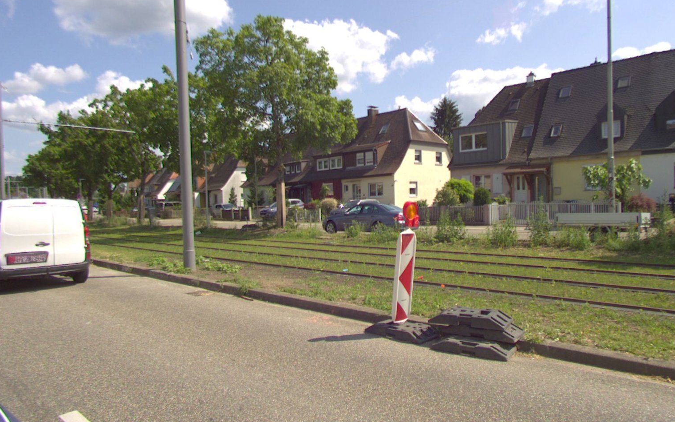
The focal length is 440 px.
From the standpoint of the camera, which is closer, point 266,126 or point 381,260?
point 381,260

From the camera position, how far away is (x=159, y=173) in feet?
143

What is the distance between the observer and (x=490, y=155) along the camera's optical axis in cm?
2921

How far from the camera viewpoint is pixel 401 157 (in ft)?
119

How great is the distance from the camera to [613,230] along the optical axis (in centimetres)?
1271

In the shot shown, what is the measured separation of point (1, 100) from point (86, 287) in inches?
1137

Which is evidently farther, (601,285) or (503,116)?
(503,116)

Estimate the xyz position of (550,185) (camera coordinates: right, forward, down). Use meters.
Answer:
(13.06, 26.42, -1.51)

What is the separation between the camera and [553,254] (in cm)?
1219

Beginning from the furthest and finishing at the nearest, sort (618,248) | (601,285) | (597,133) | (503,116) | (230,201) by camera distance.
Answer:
(230,201) > (503,116) > (597,133) > (618,248) > (601,285)

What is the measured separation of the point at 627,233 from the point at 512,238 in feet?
11.4

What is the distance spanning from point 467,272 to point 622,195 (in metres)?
13.6

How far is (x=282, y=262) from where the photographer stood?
529 inches

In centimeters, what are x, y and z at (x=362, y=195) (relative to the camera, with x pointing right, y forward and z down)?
(218, 3784, -128)

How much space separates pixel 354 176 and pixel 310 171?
23.9 feet

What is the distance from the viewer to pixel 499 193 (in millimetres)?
28700

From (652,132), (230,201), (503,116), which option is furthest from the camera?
(230,201)

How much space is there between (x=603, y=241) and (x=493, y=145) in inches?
699

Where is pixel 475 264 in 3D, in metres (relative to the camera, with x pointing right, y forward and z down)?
(3.62, 11.42, 1.37)

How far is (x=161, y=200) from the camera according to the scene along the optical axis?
80005 mm

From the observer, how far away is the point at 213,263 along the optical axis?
13737 mm

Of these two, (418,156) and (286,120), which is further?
(418,156)

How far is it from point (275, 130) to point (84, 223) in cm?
1563
